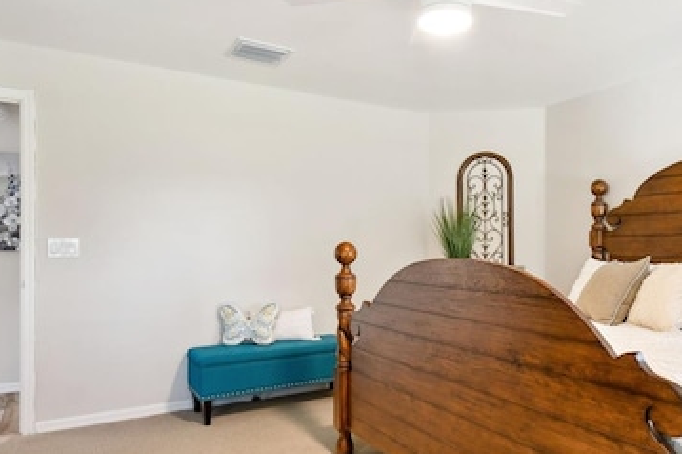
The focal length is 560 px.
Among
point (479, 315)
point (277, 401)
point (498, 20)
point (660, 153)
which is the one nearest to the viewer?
point (479, 315)

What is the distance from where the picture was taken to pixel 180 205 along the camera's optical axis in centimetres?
412

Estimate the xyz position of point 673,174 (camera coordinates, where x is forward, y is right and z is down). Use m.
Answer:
(3.37, 2.12, -0.33)

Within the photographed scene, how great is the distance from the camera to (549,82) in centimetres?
395

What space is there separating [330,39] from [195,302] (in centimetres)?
204

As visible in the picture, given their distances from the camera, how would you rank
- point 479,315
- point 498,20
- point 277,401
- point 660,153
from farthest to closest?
point 277,401 > point 660,153 > point 498,20 > point 479,315

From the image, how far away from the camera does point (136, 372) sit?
3954 mm

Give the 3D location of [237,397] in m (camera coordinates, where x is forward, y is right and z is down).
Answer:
(4.02, -0.71, 1.20)

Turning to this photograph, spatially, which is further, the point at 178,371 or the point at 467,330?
the point at 178,371

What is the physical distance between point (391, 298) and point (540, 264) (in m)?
2.32

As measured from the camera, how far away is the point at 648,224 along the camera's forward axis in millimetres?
3496

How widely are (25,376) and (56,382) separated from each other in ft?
0.55

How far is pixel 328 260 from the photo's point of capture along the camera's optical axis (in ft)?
15.1

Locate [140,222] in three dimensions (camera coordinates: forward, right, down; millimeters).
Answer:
(4010, -1322, -19)

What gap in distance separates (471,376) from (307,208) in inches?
106

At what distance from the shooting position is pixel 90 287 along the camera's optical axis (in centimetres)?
386

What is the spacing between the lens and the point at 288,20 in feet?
10.0

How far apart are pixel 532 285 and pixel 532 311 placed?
0.09 metres

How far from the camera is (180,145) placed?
4.13 m

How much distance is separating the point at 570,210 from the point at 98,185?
11.1 ft

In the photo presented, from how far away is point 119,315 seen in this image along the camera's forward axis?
393 centimetres

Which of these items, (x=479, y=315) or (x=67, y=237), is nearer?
(x=479, y=315)

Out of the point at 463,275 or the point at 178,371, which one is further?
the point at 178,371
